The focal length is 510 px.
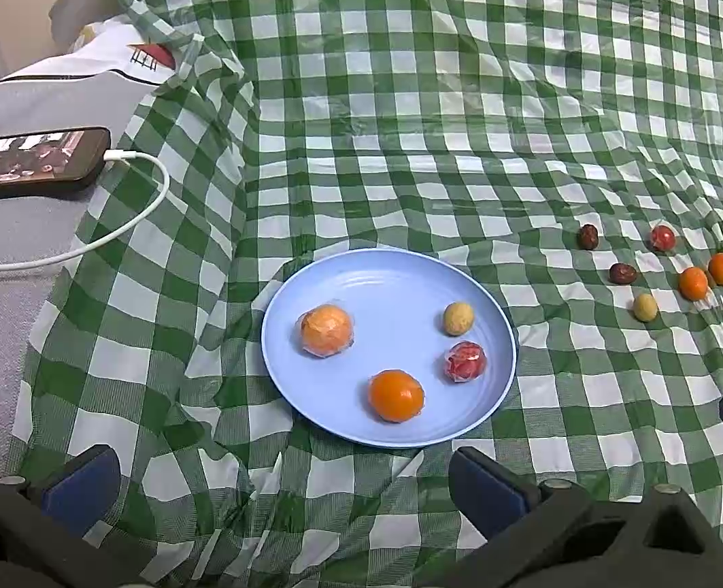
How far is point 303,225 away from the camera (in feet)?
1.687

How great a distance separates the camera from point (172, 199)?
1.265 ft

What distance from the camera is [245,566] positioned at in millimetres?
264

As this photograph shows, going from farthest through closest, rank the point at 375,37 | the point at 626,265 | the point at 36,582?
the point at 375,37 > the point at 626,265 > the point at 36,582

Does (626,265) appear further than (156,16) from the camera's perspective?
No

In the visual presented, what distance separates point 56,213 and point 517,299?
1.288ft

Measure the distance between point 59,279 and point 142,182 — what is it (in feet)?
0.404

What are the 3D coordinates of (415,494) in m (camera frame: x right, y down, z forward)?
(0.039, 0.133, 0.321)

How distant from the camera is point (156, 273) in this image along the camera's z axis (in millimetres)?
337

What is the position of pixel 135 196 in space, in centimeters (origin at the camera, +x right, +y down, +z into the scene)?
(-16.6, -7.5, 34.6)

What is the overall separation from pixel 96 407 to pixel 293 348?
0.611 feet

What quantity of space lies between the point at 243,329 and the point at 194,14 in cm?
46.3

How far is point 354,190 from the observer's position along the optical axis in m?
0.571

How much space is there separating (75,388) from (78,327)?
0.153 feet

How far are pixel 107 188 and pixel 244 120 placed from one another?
0.311m

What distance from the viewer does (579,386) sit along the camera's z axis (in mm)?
395

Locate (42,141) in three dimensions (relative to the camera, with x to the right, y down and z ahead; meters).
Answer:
(-0.235, -0.121, 0.315)

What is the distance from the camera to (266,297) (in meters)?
0.422

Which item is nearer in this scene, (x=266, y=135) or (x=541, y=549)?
(x=541, y=549)

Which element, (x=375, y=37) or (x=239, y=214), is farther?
(x=375, y=37)

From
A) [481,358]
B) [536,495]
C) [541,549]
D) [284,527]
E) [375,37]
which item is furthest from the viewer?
[375,37]

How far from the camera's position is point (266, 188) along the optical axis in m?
0.563

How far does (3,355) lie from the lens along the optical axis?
205 mm
